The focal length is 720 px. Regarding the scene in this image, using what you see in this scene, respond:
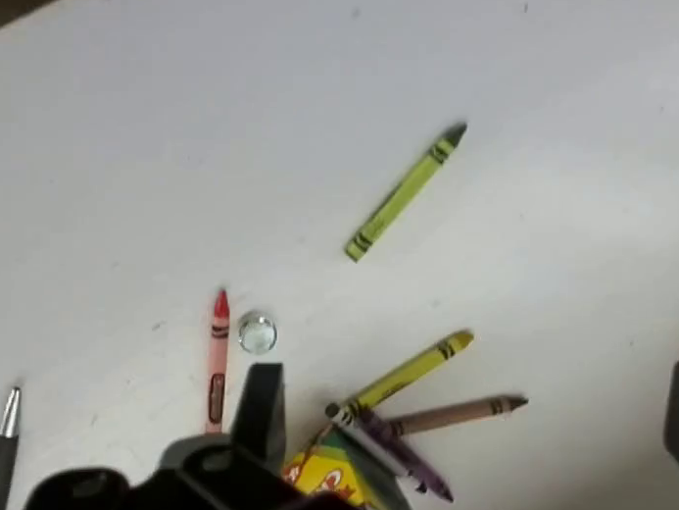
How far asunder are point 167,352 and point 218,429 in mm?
50

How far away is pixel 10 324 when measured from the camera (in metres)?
0.352

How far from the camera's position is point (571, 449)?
0.436 m

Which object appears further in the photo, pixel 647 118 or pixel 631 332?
pixel 631 332

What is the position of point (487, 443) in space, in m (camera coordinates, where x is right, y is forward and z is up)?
(0.088, 0.423, -0.113)

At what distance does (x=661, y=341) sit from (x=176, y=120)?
1.003 feet

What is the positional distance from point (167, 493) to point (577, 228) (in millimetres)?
334

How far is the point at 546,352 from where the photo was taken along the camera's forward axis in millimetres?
415

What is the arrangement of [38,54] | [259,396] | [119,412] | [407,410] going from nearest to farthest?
[259,396] < [38,54] < [119,412] < [407,410]

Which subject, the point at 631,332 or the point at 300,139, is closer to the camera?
the point at 300,139

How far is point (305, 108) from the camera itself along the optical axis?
356 mm

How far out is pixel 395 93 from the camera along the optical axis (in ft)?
1.191

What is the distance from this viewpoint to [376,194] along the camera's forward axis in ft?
1.223

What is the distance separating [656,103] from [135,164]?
0.900ft

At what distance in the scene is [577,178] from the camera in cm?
39.2

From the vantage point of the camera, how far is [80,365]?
364mm

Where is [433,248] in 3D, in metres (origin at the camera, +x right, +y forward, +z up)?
(0.050, 0.386, 0.003)

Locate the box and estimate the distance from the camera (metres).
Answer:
(335, 473), 0.351 metres
